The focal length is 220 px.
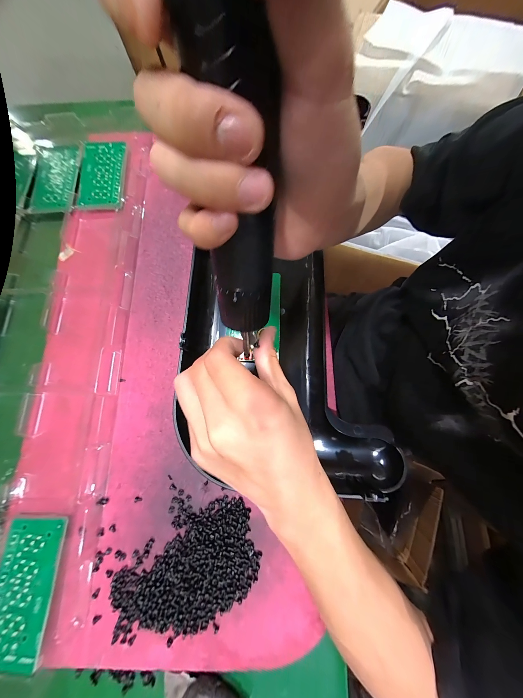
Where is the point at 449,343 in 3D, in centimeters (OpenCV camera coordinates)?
(23.5, -0.7, 28.0)

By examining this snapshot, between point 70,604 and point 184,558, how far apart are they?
0.106 m

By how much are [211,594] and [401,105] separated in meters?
1.155

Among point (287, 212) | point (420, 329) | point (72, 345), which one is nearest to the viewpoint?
point (287, 212)

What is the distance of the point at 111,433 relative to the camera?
23.7 centimetres

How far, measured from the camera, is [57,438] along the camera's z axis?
0.237 metres

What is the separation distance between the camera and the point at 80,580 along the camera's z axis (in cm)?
20.5

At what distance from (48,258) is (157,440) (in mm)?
284

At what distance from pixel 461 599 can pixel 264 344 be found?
27.3 cm

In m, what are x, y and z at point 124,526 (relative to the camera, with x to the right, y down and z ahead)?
(-0.132, 0.172, 0.217)

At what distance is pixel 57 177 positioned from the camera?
0.314 m

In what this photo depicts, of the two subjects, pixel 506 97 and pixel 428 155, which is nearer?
pixel 428 155

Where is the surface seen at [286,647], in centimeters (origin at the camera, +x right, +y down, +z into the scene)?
(2.2, 25.8, 19.4)

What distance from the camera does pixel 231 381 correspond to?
0.417 feet

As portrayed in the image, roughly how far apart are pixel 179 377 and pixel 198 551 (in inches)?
6.72

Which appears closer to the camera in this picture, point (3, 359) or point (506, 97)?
point (3, 359)

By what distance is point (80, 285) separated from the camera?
277mm

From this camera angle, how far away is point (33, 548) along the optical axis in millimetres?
208

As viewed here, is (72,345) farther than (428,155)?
Yes

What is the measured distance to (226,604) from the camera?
19.8 cm

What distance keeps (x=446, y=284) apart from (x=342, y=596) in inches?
13.56

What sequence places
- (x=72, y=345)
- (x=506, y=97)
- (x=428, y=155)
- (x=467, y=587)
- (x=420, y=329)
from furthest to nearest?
1. (x=506, y=97)
2. (x=420, y=329)
3. (x=72, y=345)
4. (x=428, y=155)
5. (x=467, y=587)

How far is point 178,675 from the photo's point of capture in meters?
0.191
